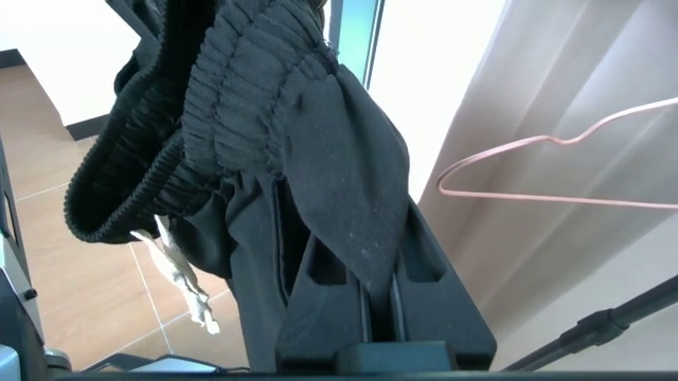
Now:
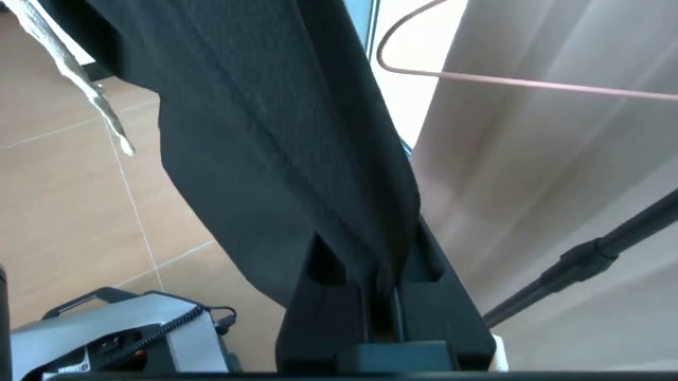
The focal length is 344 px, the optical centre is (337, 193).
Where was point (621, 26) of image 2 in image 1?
[601, 116]
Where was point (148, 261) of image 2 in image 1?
[154, 319]
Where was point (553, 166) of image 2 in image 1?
[548, 223]
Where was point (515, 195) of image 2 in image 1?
[514, 247]
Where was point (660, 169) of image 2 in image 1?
[646, 235]
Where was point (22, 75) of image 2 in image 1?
[18, 131]
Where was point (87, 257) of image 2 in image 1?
[89, 319]
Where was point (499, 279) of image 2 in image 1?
[504, 325]
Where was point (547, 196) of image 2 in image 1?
[544, 249]
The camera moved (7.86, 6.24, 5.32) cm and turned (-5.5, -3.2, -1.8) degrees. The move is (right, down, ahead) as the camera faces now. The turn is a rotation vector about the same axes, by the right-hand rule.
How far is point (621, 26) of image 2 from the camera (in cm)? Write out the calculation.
Match in image 1: (601, 116)
Lens distortion: small
Without the rotation = (601, 116) rotated by (5.5, 3.2, 1.8) degrees = (644, 85)
Shift in y = 85 - 26 = 59 px
Pixels from centre = 85 - 193 = -108 px
Depth = (focal length * move down - pixels from centre * move ahead) / shift = (344 * 6.24 - (-108) * 5.32) / 59 = (2146.56 - (-574.56)) / 59 = 2721.12 / 59 = 46.1 cm
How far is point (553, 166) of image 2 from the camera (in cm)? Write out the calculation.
Match in image 1: (548, 223)
Lens distortion: small
Without the rotation = (548, 223) rotated by (5.5, 3.2, 1.8) degrees = (574, 198)
Shift in y = 198 - 166 = 32 px
Pixels from centre = 198 - 193 = 5 px
Depth = (focal length * move down - pixels from centre * move ahead) / shift = (344 * 6.24 - 5 * 5.32) / 32 = (2146.56 - 26.6) / 32 = 2119.96 / 32 = 66.2 cm
